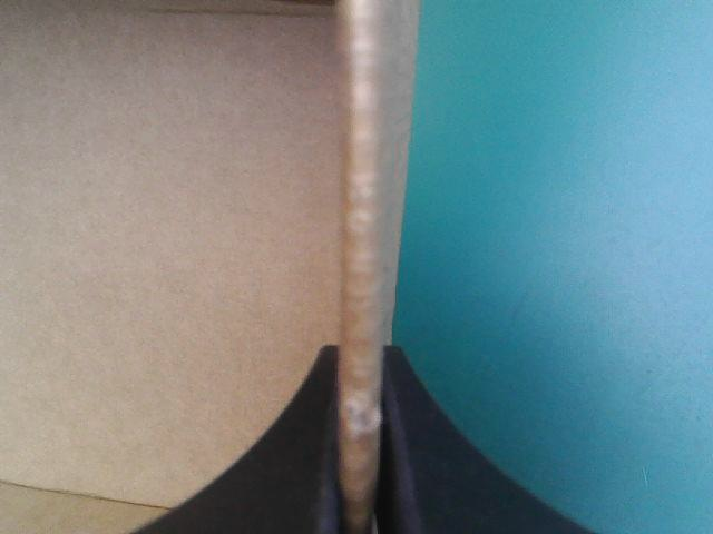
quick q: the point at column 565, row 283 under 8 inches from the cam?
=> No.
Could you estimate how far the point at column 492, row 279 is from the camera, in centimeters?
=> 36 centimeters, roughly.
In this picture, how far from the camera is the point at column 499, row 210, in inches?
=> I'd estimate 15 inches.
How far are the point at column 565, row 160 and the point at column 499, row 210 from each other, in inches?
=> I'd say 2 inches.
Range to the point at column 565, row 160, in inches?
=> Somewhere near 14 inches.
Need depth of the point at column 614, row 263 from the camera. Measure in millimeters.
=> Somewhere near 334 millimeters.
